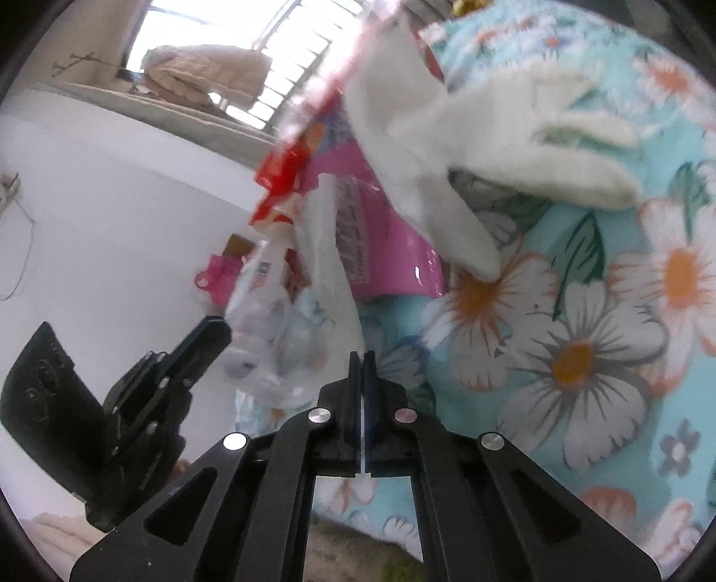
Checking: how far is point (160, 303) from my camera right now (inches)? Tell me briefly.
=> Point (160, 303) sits about 41.5 inches away.
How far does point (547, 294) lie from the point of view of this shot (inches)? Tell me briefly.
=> It's 3.2 inches away.
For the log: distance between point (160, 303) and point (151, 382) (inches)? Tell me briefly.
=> roughly 49.6 inches
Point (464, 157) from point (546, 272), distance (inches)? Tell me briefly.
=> It comes to 2.4 inches.
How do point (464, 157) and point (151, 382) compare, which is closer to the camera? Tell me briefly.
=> It looks like point (464, 157) is nearer.
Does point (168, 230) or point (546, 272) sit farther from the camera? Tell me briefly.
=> Point (168, 230) is farther.
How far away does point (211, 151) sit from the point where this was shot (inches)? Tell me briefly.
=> Around 42.8 inches.
